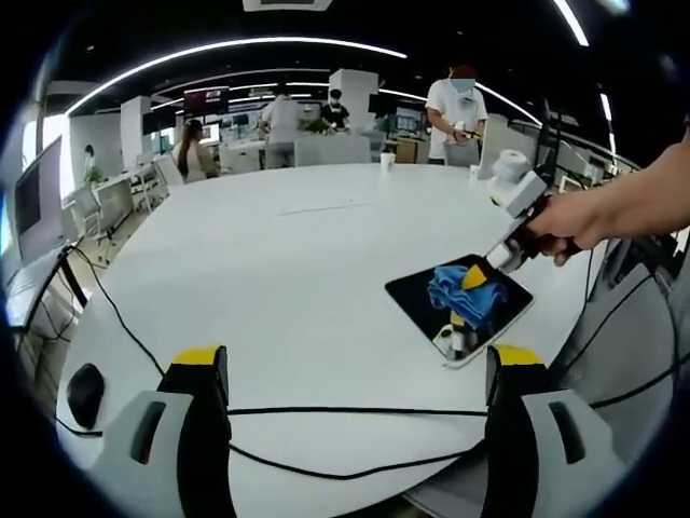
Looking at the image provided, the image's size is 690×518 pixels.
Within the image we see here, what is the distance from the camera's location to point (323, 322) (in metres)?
0.285

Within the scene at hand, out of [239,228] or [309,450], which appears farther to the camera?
[239,228]

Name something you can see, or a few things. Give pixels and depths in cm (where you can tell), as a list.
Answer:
- paper cup (386, 161): 106.4 cm
- white counter (291, 271): 37.4 cm
- dark mirror (458, 302)

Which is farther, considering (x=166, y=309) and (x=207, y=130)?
(x=207, y=130)

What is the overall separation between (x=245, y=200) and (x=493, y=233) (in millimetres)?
776

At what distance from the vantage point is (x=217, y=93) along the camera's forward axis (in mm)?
1838

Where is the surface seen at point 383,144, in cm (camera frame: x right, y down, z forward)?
(49.7, -189.6, 348.9)

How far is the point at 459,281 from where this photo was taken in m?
0.305

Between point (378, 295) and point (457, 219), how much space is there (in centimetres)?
40.0

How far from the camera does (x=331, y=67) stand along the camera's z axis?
4093 mm

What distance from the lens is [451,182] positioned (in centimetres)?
100.5

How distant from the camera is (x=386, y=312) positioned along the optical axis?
30.2 cm

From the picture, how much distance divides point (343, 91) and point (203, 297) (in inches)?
224.51

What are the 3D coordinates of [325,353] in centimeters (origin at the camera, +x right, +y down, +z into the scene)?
(-3.3, 11.0, 24.4)

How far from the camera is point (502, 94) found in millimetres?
3598

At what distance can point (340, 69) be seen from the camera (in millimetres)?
4104

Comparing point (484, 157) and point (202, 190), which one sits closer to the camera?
point (202, 190)

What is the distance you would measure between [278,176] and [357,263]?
2.659 feet
